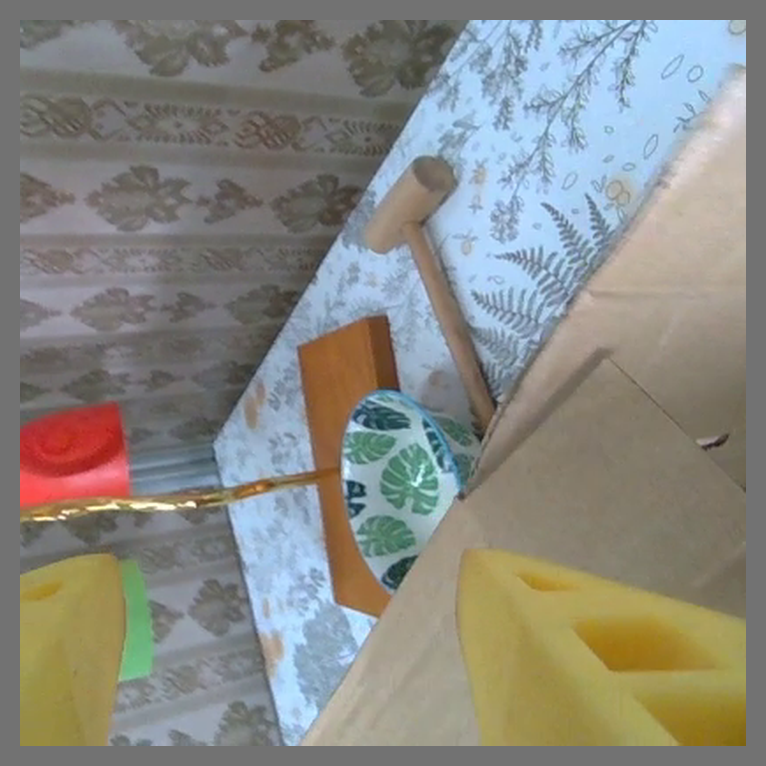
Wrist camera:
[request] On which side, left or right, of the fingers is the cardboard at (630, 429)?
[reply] right
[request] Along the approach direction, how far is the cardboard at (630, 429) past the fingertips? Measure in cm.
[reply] 4.5
